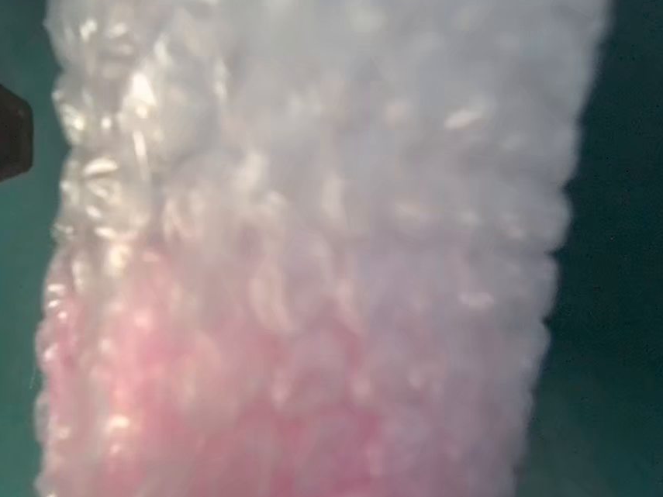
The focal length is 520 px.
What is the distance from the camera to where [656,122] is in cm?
14.2

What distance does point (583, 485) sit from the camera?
0.148 m

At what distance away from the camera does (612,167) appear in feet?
0.473

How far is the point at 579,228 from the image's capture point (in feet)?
0.479

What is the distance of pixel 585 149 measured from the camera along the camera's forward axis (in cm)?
14.5

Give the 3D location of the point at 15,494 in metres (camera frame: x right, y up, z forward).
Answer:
(-0.123, -0.089, 0.183)

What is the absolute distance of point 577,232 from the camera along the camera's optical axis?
0.146 m

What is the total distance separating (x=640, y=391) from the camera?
0.476 ft

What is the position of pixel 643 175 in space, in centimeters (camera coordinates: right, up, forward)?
(7.4, 1.6, 14.3)

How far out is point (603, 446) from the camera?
0.482ft

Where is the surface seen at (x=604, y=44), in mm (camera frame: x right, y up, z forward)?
(65, 47, 143)

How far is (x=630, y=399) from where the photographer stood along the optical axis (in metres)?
0.146
